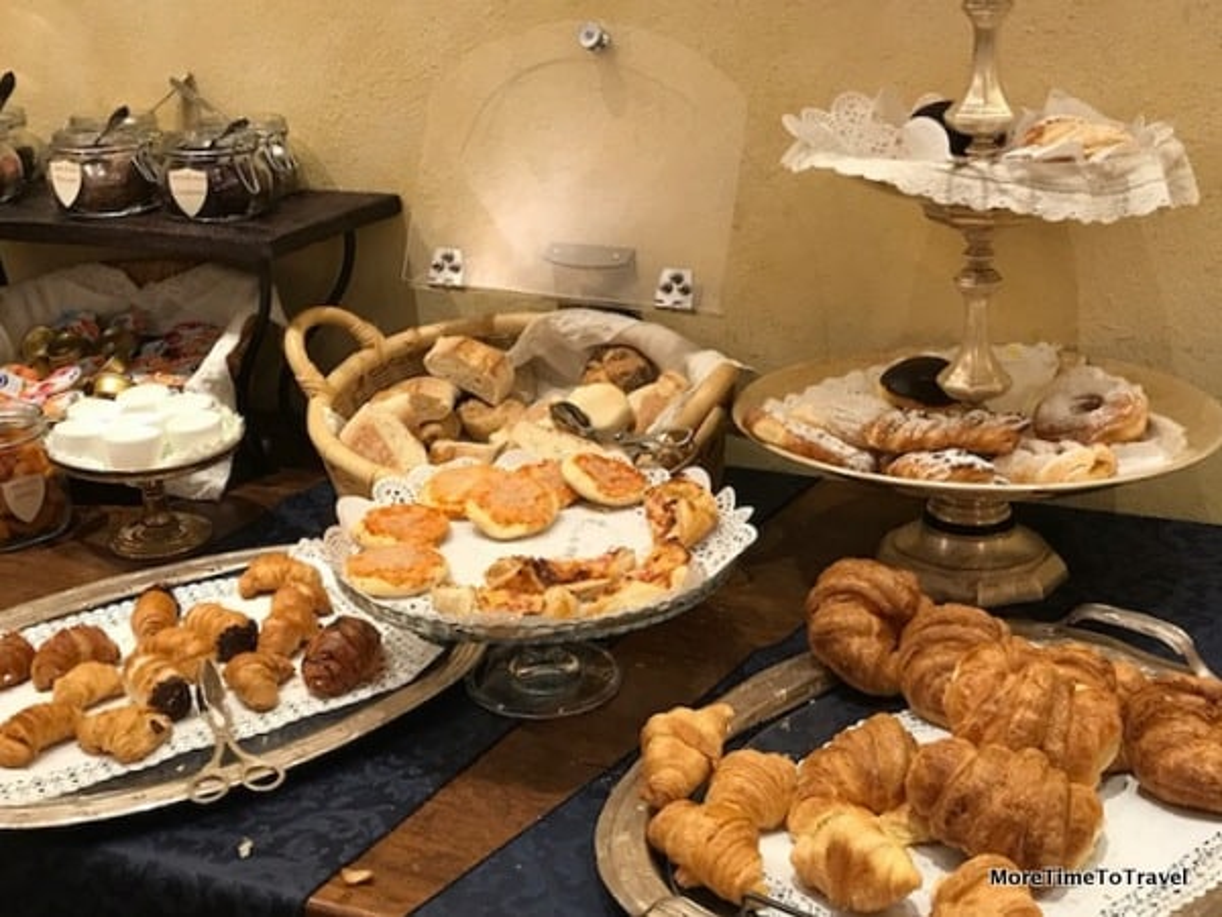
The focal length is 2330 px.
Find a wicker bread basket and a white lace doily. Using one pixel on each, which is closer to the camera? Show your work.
Wicker bread basket: at (410, 363), depth ~ 229.5 cm
White lace doily: at (544, 545), depth ~ 187.3 cm
Depths: 187.3 < 229.5
Closer: white lace doily
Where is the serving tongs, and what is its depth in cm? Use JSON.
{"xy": [626, 441], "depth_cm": 204.6}
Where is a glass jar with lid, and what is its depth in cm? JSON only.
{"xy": [216, 174], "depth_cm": 228.9}
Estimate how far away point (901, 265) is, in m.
2.202
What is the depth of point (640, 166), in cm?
225.3
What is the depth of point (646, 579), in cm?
178.1
